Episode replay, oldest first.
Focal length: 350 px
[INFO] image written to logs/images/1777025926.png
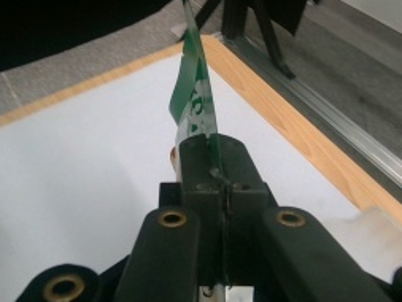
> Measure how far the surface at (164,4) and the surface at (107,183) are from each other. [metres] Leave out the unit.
1.21
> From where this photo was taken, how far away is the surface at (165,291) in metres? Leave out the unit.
0.05
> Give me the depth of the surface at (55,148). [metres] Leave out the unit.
0.42
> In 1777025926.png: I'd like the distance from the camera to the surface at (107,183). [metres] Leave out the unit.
0.40
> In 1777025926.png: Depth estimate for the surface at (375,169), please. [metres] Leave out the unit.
1.20
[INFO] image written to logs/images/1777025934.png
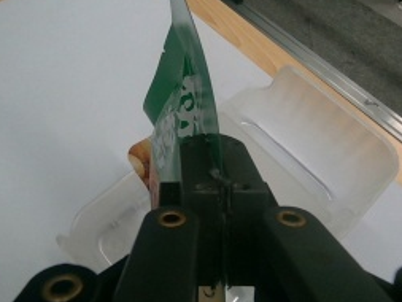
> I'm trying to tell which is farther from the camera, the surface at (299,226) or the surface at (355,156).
surface at (355,156)
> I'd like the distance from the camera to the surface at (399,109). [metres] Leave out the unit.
1.21
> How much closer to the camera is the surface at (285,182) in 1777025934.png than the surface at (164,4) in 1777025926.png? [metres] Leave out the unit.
1.07
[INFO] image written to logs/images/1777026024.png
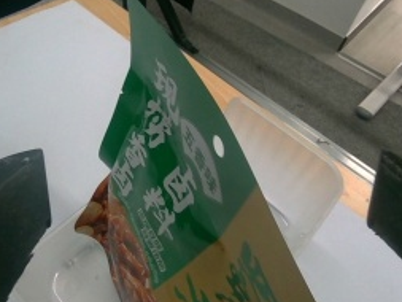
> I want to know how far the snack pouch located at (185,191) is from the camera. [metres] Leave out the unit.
0.16
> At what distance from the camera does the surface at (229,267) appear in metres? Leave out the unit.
0.14
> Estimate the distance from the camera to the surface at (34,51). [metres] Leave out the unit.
0.44
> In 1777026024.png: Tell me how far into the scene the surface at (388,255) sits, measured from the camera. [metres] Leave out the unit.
0.35
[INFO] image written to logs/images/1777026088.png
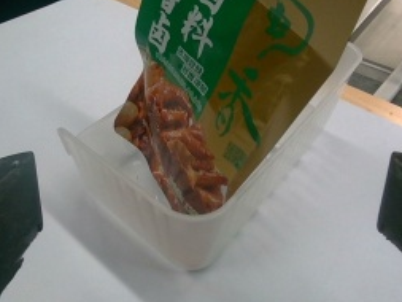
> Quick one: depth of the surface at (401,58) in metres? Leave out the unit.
1.63
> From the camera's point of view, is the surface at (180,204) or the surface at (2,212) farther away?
surface at (180,204)
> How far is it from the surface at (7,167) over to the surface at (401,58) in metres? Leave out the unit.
1.87
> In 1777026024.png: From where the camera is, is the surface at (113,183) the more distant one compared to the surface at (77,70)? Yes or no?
No
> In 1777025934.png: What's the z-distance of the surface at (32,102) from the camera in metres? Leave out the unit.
0.37
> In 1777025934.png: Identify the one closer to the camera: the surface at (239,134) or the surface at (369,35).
surface at (239,134)
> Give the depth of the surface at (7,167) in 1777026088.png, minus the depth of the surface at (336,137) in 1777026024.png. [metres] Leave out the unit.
-1.23
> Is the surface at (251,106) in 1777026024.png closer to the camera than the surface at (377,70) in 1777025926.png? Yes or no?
Yes
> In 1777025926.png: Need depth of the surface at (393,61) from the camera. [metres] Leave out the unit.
1.50
